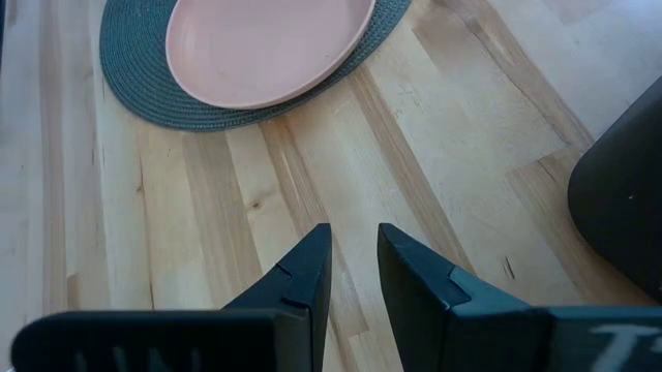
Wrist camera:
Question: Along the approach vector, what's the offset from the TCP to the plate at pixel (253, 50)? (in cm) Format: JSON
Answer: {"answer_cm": 22.0}

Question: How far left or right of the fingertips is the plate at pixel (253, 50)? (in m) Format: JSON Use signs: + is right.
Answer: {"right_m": -0.078}

